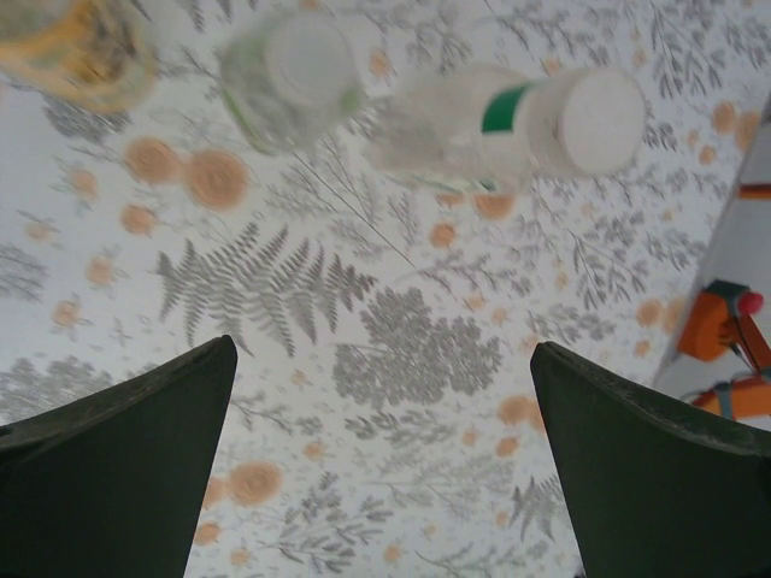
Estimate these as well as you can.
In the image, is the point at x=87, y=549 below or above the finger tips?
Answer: below
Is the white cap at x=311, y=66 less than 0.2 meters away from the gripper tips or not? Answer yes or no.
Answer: yes
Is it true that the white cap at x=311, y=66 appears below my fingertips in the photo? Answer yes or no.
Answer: no
